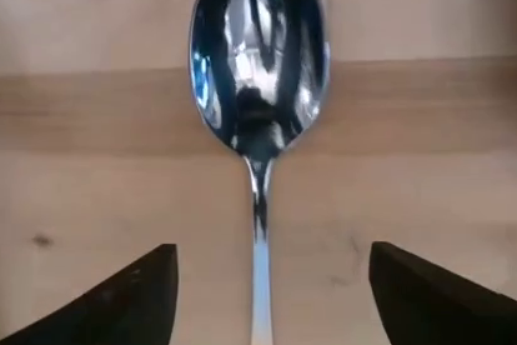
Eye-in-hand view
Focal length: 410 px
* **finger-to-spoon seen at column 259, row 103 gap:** 4.6 centimetres.
